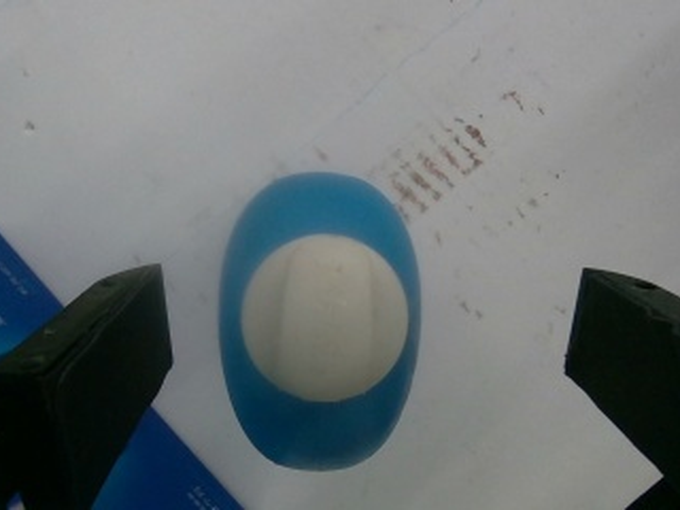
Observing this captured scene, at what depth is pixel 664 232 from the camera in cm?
29.5

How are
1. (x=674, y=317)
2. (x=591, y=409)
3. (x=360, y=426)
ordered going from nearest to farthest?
(x=674, y=317)
(x=360, y=426)
(x=591, y=409)

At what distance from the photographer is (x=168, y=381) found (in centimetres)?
27.0

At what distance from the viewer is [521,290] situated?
0.941ft

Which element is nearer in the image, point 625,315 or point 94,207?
point 625,315

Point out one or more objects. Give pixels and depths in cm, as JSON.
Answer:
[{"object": "blue bottle", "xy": [324, 319], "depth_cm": 8.2}]

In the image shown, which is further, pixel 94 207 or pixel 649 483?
pixel 649 483

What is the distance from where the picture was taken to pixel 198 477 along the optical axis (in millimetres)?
257

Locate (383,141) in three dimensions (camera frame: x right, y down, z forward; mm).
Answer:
(26, -69, 281)

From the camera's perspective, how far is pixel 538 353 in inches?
11.33

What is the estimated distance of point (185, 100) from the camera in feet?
0.89

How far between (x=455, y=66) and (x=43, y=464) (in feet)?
0.95

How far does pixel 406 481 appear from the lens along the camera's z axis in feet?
0.92

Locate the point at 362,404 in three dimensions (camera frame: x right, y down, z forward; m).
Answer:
(0.005, 0.034, 0.105)

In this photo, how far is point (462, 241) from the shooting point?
28.4cm

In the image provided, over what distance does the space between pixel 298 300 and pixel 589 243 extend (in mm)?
265

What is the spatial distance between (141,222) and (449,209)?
0.18 m

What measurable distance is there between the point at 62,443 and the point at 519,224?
274 mm
